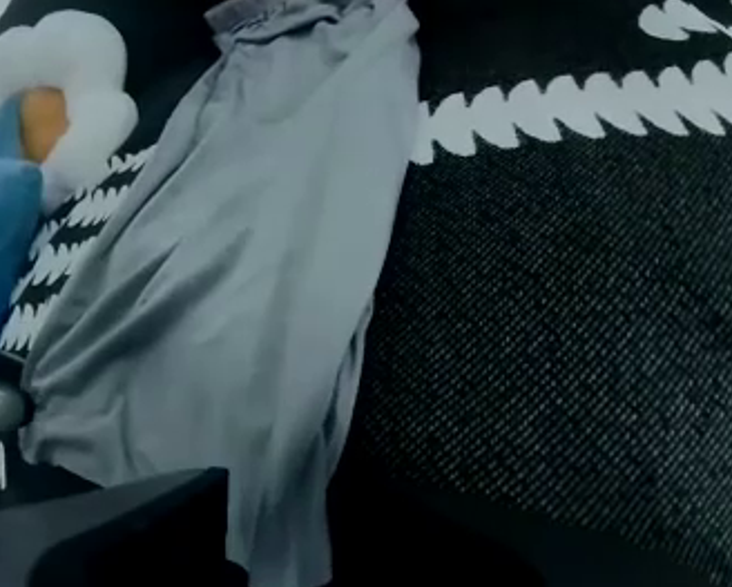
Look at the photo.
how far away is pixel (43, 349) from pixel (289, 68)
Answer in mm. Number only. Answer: 272
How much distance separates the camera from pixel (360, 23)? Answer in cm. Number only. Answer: 22.0
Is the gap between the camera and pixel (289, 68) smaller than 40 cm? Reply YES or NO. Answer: YES.
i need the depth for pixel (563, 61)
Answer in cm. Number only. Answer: 14.5
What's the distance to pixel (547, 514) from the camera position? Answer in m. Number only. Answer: 0.078
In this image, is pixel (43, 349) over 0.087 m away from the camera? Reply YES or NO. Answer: YES.
